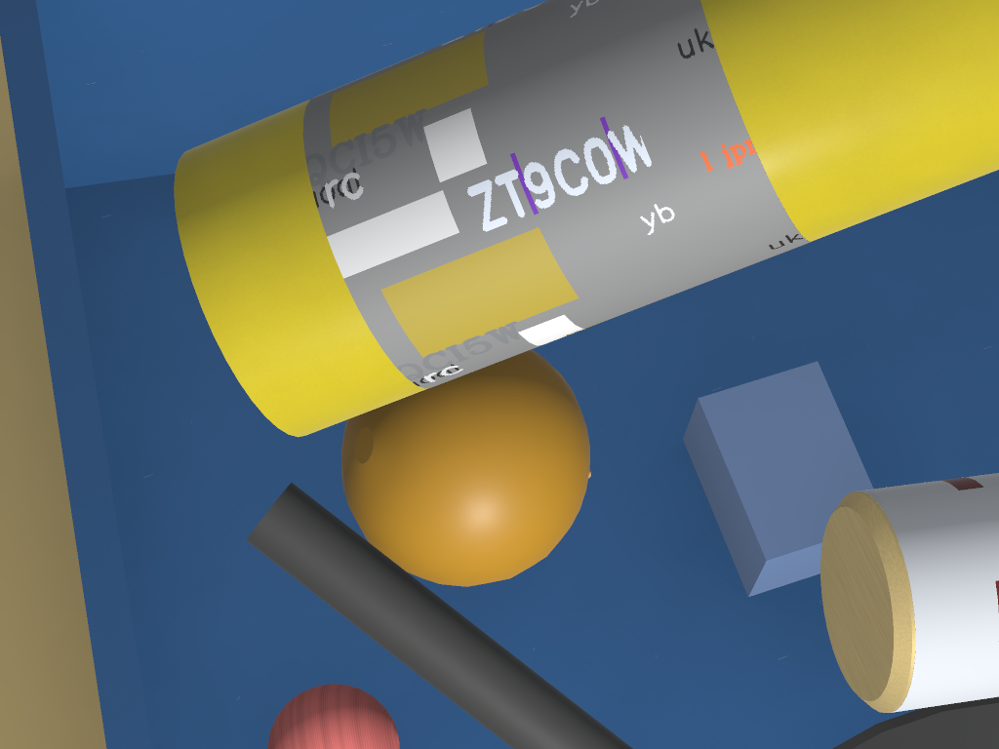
Distance of the block at (774, 471) from the lens? Measure in cm. Return JSON.

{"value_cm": 88.7}

Let me check the distance from the block at (774, 471) to the spot at pixel (624, 545). Measure in cm. Return JSON.

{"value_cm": 5.7}

How do the spot at pixel (513, 411) and the spot at pixel (899, 371) compare, which is closer to the camera? Return JSON.

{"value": "spot at pixel (513, 411)"}

Looking at this photo, is the spot at pixel (793, 134) farther from the camera than the spot at pixel (167, 30)? Return JSON.

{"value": false}

Quick one: depth of the spot at pixel (198, 263)? Measure in cm. Return JSON.

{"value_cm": 76.6}

Find the distance between the spot at pixel (279, 735) and the camera. Measure in cm. Return JSON.

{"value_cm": 84.3}

What's the z-distance of the spot at pixel (624, 545) from the camera? Measure in cm. Return JSON.

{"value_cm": 91.0}

